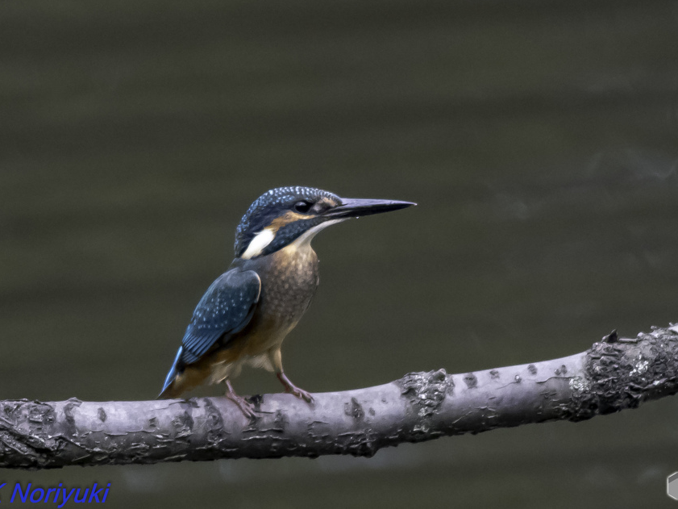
Find the depth of the kingfisher. [cm] Just the number.
48.9
